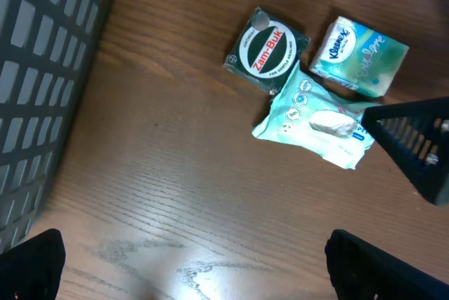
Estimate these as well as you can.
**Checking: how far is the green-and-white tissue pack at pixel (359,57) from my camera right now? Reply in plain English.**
Looking through the camera, the green-and-white tissue pack at pixel (359,57) is about 0.257 m away.

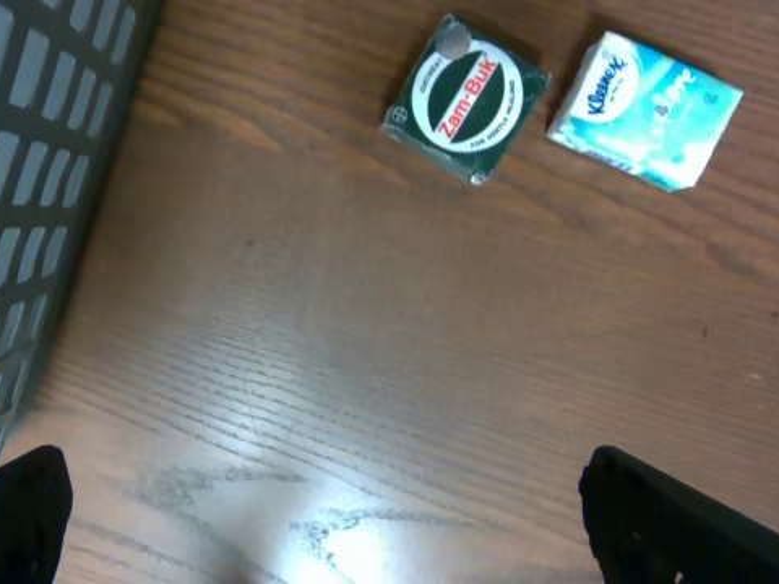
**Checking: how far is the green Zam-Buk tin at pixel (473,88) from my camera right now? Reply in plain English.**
Looking through the camera, the green Zam-Buk tin at pixel (473,88) is about 0.263 m away.

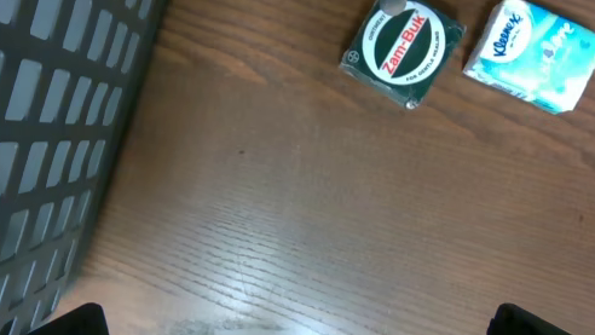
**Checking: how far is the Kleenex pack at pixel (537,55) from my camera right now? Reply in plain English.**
Looking through the camera, the Kleenex pack at pixel (537,55) is about 0.258 m away.

